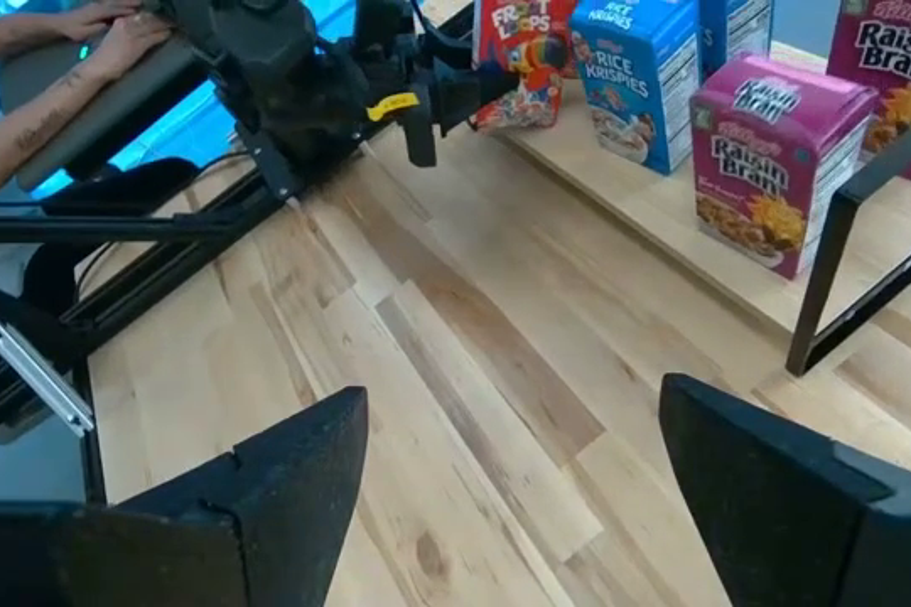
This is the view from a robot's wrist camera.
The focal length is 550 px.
- Along the image's horizontal axis, which side of the Raisin Bran box at [778, 117] do the jaws fall on?
(1) left
(2) right
- 1
- Right or left — which way should the gripper go to line up with the blue box at [631, 34]?
(1) left
(2) right
- 2
- I need the Raisin Bran box at [778, 117] at the red cereal box at [520, 26]. Do I move it left or right in the picture?
(1) right
(2) left
- 2
- Relative to the Raisin Bran box at [778, 117], is the red cereal box at [520, 26] farther from or closer to the camera?
(1) farther
(2) closer
- 1
